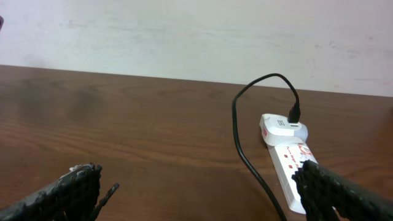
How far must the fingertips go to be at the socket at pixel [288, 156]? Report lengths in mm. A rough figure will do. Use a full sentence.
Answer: The Euclidean distance from the gripper fingertips to the socket at pixel [288, 156] is 267 mm.
